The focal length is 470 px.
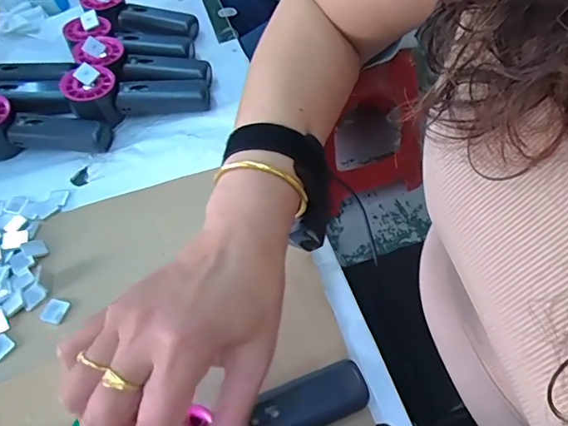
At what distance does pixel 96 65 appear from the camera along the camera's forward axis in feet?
1.865

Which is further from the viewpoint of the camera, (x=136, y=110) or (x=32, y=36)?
(x=32, y=36)

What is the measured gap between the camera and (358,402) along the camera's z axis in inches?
13.00

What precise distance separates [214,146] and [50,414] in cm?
29.8

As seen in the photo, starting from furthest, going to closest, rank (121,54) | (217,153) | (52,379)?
(121,54) > (217,153) > (52,379)

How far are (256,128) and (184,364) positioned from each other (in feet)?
0.526

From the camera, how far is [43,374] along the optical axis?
1.310 feet

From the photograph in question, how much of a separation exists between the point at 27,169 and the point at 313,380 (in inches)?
16.34

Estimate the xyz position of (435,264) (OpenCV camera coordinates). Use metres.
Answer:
(0.120, 0.040, 0.362)

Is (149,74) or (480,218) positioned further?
(149,74)

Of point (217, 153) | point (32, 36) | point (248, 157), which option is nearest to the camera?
point (248, 157)

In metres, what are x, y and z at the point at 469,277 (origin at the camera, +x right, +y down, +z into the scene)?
(0.095, 0.033, 0.234)

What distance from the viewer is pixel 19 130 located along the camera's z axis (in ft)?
1.767

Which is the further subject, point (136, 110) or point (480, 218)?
point (136, 110)

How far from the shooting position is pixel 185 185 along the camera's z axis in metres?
0.507

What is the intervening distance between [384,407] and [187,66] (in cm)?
44.3

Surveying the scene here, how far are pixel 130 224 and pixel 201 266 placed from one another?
0.796 feet

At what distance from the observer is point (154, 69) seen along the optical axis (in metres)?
0.577

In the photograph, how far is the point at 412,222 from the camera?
1291 mm

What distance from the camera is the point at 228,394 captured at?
262 mm

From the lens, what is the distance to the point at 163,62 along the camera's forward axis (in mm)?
581

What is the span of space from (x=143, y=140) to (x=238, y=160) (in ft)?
0.935

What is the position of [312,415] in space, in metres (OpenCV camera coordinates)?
(0.020, 0.141, 0.325)
